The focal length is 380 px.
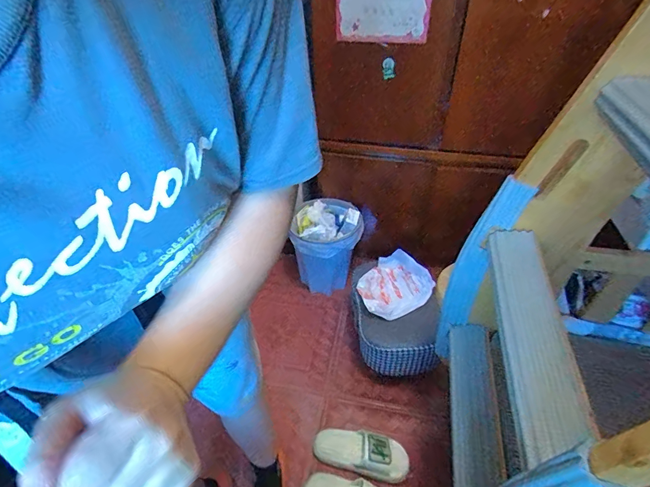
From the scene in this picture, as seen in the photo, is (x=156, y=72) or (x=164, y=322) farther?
(x=164, y=322)

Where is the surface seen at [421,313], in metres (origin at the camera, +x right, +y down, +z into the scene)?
(0.271, 0.198, 1.066)

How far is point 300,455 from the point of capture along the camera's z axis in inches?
40.07

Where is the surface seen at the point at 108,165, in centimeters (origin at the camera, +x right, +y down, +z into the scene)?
(-11.3, -4.1, 19.9)

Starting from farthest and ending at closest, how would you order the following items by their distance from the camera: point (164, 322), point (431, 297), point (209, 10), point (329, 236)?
point (329, 236) > point (431, 297) > point (164, 322) > point (209, 10)

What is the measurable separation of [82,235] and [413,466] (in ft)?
3.341

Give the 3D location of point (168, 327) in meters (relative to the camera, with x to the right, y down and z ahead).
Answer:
(-0.122, 0.065, 0.293)

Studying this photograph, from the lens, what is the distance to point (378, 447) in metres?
0.956

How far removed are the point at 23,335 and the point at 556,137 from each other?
0.701m

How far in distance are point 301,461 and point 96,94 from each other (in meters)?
1.052

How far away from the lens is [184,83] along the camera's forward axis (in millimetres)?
205

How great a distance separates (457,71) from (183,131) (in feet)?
3.515

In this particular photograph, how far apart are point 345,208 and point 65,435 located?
1.150 metres

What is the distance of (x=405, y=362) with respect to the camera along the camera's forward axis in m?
1.035

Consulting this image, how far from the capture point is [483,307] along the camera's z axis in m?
0.775

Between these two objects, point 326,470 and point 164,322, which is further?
point 326,470

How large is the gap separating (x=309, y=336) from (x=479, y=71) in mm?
952

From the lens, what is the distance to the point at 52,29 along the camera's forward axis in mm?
160

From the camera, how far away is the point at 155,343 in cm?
28.9

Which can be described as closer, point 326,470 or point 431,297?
point 326,470

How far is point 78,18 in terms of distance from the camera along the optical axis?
163 millimetres

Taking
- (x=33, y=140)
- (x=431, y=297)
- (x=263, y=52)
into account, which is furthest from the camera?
(x=431, y=297)

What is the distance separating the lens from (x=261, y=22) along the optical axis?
22.0cm
